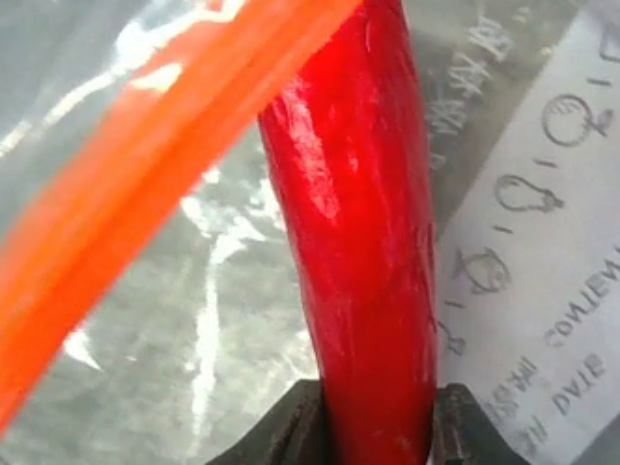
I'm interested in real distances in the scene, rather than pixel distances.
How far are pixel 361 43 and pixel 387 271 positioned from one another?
0.033 metres

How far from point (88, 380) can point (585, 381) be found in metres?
0.111

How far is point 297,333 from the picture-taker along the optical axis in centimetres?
17.4

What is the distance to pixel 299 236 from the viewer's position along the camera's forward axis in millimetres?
124

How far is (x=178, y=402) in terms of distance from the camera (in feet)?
0.606

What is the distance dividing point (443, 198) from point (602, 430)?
0.057 meters

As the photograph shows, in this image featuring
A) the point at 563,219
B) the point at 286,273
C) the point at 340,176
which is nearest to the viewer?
the point at 340,176

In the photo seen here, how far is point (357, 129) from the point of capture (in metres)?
0.116

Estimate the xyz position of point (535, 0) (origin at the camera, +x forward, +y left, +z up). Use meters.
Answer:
(0.149, -0.042, 0.042)

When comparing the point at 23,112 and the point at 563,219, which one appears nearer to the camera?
the point at 563,219

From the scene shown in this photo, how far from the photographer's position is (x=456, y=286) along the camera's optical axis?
0.521 feet

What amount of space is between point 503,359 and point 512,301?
0.012 metres

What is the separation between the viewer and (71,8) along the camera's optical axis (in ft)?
0.586

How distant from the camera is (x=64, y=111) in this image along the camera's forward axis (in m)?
0.181

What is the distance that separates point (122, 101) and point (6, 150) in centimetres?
3.3

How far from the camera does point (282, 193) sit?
123 millimetres

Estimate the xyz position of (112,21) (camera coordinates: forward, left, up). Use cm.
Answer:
(17.5, 3.9, 4.3)

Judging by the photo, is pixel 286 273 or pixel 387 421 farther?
pixel 286 273

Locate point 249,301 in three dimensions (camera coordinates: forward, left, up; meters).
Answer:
(0.176, 0.013, -0.015)

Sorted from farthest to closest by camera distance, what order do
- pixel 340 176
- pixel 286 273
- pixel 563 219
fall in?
pixel 286 273 → pixel 563 219 → pixel 340 176

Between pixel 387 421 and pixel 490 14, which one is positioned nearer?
pixel 387 421

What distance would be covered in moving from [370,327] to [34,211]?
0.304 feet

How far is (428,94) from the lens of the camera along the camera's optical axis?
0.156 m
